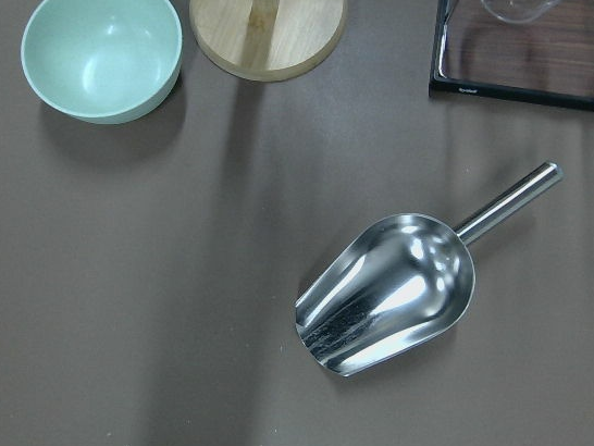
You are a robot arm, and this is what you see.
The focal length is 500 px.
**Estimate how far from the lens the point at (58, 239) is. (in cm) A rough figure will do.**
44

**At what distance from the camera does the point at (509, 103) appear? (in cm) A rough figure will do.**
46

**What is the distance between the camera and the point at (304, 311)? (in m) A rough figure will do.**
0.40

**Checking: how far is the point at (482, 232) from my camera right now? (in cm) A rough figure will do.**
39

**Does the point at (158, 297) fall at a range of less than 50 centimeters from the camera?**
yes

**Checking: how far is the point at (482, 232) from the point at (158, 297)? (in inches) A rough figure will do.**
11

